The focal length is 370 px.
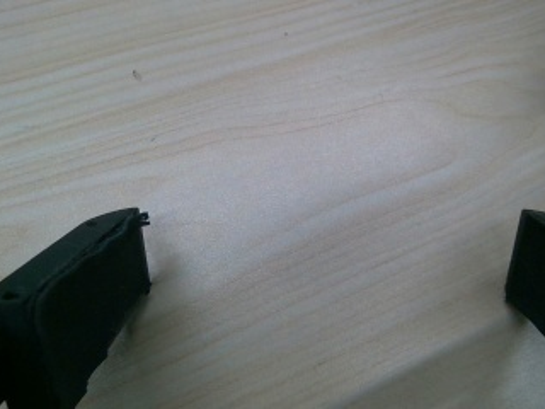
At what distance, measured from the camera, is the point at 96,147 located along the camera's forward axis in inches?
4.71

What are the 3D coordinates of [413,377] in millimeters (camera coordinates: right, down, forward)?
(33, 41, 85)

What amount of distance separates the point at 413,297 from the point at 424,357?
0.014 metres

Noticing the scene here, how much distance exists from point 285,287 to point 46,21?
5.50 inches

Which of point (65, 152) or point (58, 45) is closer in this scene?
point (65, 152)

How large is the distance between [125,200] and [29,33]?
0.289 feet

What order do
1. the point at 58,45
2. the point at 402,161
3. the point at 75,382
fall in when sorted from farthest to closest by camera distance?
1. the point at 58,45
2. the point at 402,161
3. the point at 75,382

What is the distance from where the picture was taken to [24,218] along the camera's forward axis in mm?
110

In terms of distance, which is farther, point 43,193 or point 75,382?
point 43,193

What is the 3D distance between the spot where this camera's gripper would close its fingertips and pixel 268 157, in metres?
0.028

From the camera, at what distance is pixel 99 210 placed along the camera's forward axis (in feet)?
0.358

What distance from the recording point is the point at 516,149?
0.363 ft

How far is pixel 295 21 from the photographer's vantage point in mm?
141

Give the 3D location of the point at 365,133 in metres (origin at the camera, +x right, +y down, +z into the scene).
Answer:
(0.030, -0.022, 0.116)

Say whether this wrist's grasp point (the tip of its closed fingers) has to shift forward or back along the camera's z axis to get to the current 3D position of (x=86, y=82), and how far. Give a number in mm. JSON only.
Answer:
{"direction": "forward", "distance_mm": 20}

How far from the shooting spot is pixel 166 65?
0.440ft

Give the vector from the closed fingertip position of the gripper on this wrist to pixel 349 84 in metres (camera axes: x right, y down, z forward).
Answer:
(0.010, -0.049, 0.013)

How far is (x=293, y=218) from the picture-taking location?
0.343 feet

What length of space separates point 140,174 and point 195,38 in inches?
2.37

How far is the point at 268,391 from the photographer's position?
0.085m

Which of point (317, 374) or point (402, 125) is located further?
point (402, 125)

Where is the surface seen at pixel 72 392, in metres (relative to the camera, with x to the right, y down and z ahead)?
(-0.033, 0.031, 0.063)

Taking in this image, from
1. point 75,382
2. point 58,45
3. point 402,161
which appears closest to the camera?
point 75,382

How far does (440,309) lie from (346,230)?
31 millimetres

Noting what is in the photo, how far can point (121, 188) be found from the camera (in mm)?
112

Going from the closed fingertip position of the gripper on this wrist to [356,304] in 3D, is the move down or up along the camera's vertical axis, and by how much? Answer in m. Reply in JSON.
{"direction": "down", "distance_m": 0.018}

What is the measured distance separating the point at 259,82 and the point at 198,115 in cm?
2.4
